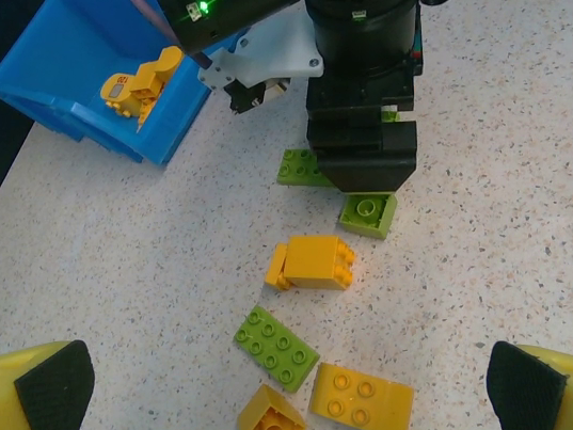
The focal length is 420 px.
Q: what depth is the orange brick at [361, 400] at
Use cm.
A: 25.4 cm or so.
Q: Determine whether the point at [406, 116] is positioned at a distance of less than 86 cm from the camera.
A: Yes
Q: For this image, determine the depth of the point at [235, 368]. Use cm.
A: Looks like 32.0 cm.
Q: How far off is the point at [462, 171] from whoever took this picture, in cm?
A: About 30.5 cm from the camera.
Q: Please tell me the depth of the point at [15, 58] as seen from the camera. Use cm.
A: 48.3 cm from the camera.
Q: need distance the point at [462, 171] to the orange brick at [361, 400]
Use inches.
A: It comes to 6.9 in.
